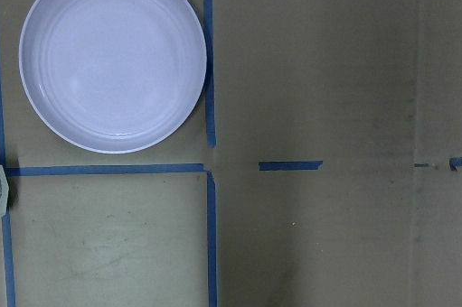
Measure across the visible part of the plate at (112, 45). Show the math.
Actual span ≈ 19.9 cm
Opposite edges: (19, 64), (205, 64)
Apparent span = 205 - 19 = 186 px
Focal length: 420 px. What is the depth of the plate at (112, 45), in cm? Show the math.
Distance from the camera = focal length · actual span / apparent span = 420 · 19.9 / 186 = 44.9 cm
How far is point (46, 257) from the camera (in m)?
0.49
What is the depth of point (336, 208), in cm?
49.4
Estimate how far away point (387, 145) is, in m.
0.49
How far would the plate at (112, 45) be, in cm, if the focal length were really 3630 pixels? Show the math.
Distance from the camera = focal length · actual span / apparent span = 3630 · 19.9 / 186 = 388.4 cm
